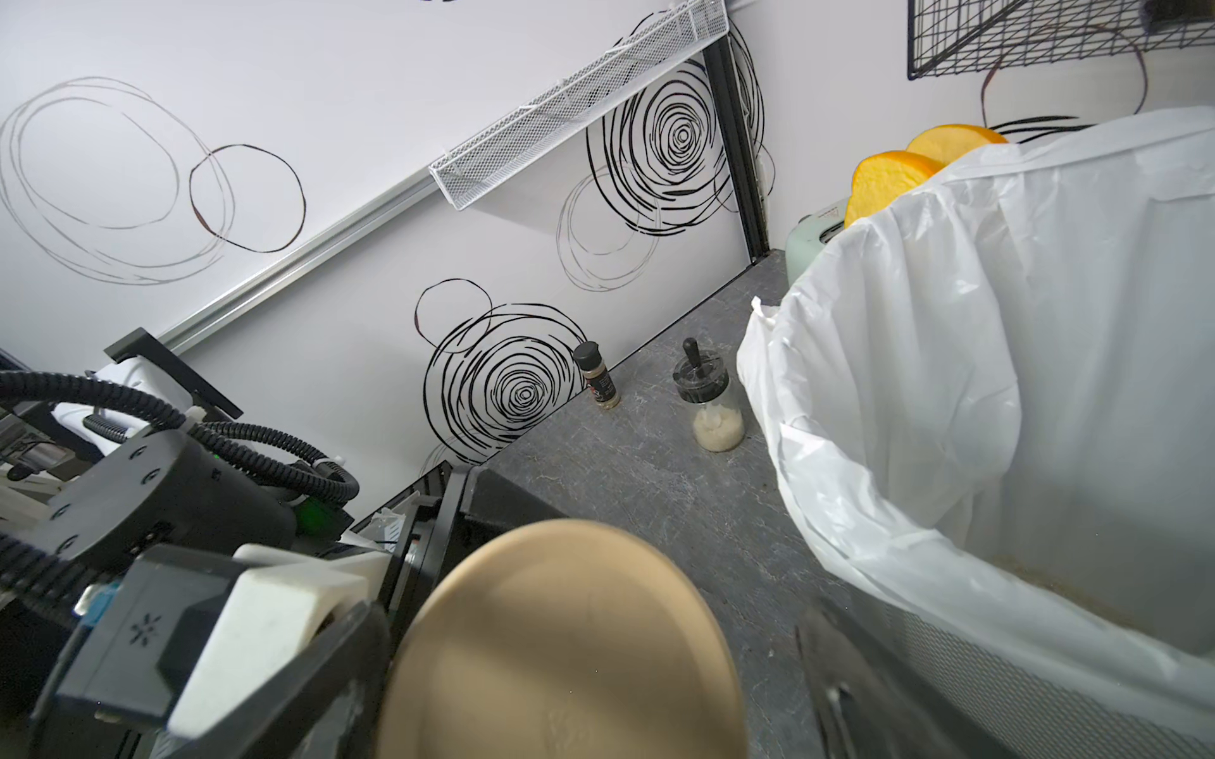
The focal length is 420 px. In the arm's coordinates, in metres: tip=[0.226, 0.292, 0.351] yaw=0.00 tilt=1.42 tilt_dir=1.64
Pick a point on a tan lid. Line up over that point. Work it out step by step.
Tan lid: pixel (564, 649)
Where the gripper would land: (598, 620)
Gap right in the picture ≈ -0.008 m
Gap up in the picture ≈ -0.004 m
Picture right, in the arm's axes = (cos(yaw), sin(yaw)) = (cos(0.00), sin(0.00)) = (1.000, 0.000)
Picture up, in the arm's axes = (-sin(yaw), cos(yaw)) = (0.000, 1.000)
Move = gap right * picture right + gap up * picture up = -0.008 * (1.000, 0.000) + (-0.004) * (0.000, 1.000) = (-0.008, -0.004) m
Target = tip + move = (0.226, 0.292) + (-0.008, -0.004) = (0.218, 0.288) m
Length of the move = sqrt((-0.008)^2 + (-0.004)^2) = 0.009 m
Lined up to begin with (within 0.02 m)? 0.009 < 0.02, so yes
